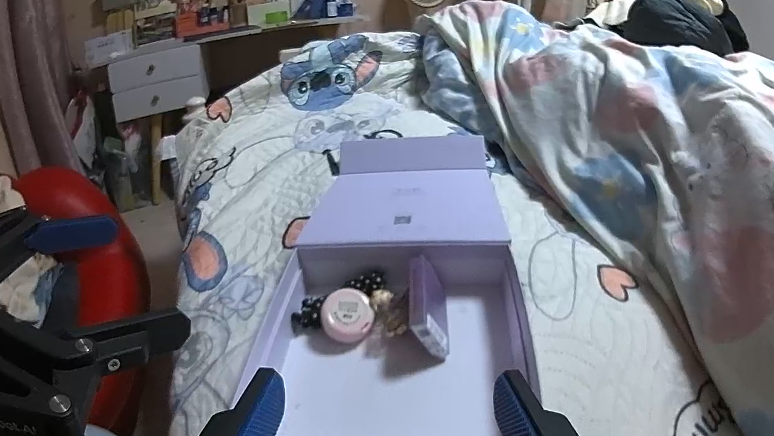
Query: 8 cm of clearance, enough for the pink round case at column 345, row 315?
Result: yes
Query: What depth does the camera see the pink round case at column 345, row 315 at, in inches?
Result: approximately 13.9 in
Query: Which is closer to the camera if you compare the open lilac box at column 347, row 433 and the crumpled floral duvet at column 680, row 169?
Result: the open lilac box
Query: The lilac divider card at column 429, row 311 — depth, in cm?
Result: approximately 32.4 cm
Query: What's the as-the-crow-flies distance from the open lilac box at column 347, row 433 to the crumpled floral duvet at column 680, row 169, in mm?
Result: approximately 457 mm
